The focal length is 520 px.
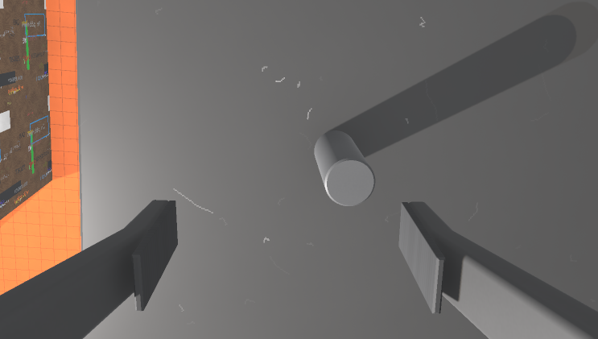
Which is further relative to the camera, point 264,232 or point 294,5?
point 264,232

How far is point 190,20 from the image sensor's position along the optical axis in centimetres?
28.5

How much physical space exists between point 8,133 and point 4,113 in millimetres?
41

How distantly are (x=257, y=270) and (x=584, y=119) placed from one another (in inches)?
8.57

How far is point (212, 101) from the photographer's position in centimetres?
29.9

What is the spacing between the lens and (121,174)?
0.31m

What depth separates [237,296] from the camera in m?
0.34

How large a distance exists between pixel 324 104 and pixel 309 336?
0.510 feet

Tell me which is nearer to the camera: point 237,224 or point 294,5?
point 294,5

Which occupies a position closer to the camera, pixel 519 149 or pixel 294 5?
pixel 294 5

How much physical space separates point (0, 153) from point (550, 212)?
0.92m

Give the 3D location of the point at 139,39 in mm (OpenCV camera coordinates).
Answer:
(-89, -72, 286)

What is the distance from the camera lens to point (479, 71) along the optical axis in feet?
0.99

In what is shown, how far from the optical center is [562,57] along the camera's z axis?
0.30 m

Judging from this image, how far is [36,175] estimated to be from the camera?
1090 millimetres

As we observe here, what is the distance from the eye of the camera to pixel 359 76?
0.30 m

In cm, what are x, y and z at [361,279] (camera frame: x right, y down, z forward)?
(4.0, 7.0, 33.7)

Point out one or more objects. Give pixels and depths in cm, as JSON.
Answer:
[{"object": "cylinder", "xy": [344, 169], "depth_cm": 24.9}]
